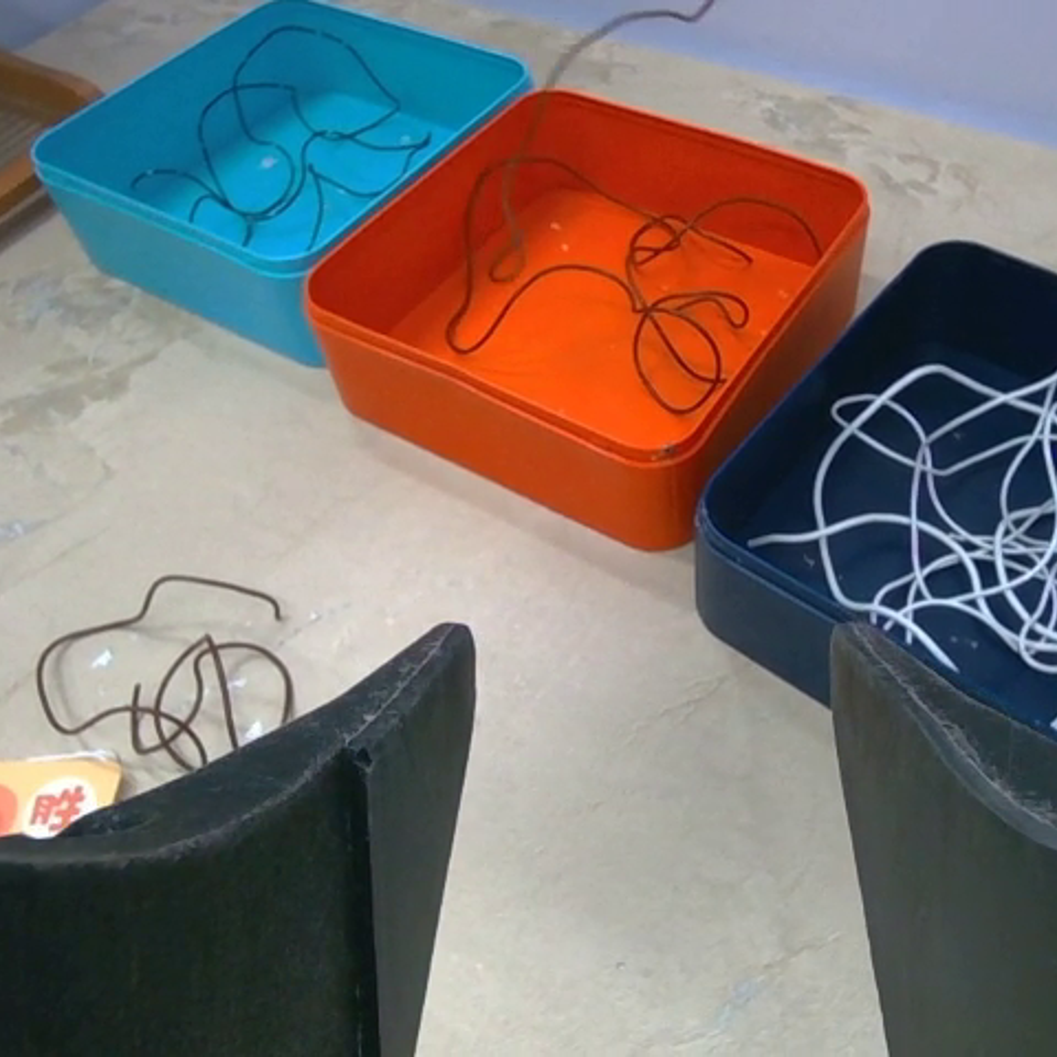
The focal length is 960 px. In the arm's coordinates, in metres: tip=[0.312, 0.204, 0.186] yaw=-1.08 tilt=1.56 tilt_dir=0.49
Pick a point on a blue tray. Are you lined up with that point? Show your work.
Blue tray: at (166, 243)
Spot straight below the gripper: (685, 952)
Gap right in the picture ≈ -0.227 m
Gap up in the picture ≈ 0.290 m
Picture right, in the arm's axes = (cos(yaw), sin(yaw)) = (cos(-1.08), sin(-1.08)) = (0.471, -0.882)
Picture up, in the arm's axes = (-sin(yaw), cos(yaw)) = (0.882, 0.471)
Move = gap right * picture right + gap up * picture up = -0.227 * (0.471, -0.882) + 0.290 * (0.882, 0.471) = (0.149, 0.337) m
Target = tip + move = (0.312, 0.204) + (0.149, 0.337) = (0.461, 0.541) m
Distance to move = sqrt(0.149^2 + 0.337^2) = 0.368 m
Lined up (within 0.02 m)? 0.368 >= 0.02, so no
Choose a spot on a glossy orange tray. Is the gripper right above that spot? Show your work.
Glossy orange tray: at (536, 408)
Spot straight below the gripper: (685, 952)
Gap right in the picture ≈ -0.048 m
Gap up in the picture ≈ 0.167 m
Picture right, in the arm's axes = (cos(yaw), sin(yaw)) = (cos(-1.08), sin(-1.08)) = (0.471, -0.882)
Picture up, in the arm's axes = (-sin(yaw), cos(yaw)) = (0.882, 0.471)
Move = gap right * picture right + gap up * picture up = -0.048 * (0.471, -0.882) + 0.167 * (0.882, 0.471) = (0.125, 0.121) m
Target = tip + move = (0.312, 0.204) + (0.125, 0.121) = (0.437, 0.325) m
Distance to move = sqrt(0.125^2 + 0.121^2) = 0.174 m
Lined up (within 0.02 m)? 0.174 >= 0.02, so no
